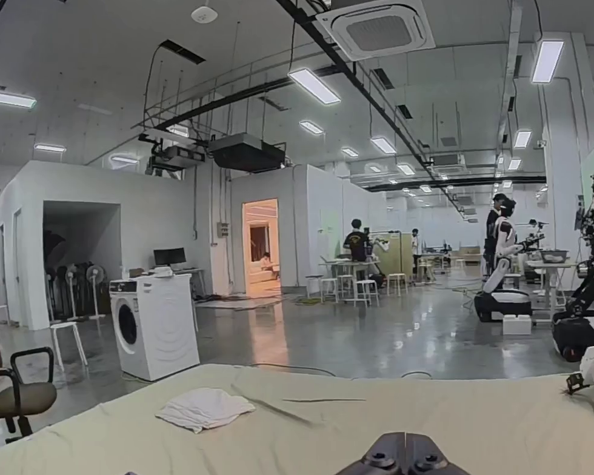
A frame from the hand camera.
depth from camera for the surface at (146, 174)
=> About 812.2 centimeters.
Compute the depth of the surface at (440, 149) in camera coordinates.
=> About 821.2 centimeters.
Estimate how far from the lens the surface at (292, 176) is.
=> About 826.2 centimeters.
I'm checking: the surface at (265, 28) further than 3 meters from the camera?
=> Yes.
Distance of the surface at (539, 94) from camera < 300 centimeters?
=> No.
